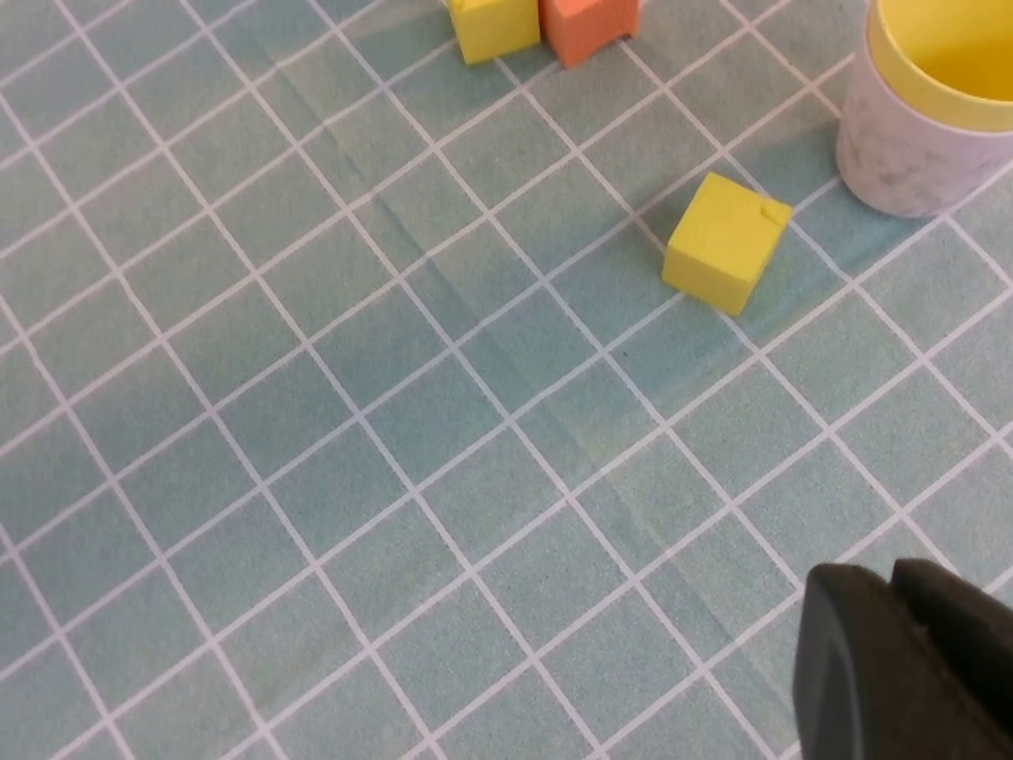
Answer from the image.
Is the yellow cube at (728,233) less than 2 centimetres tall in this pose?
No

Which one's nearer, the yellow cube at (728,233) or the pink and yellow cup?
The pink and yellow cup

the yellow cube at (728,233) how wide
3.6 centimetres

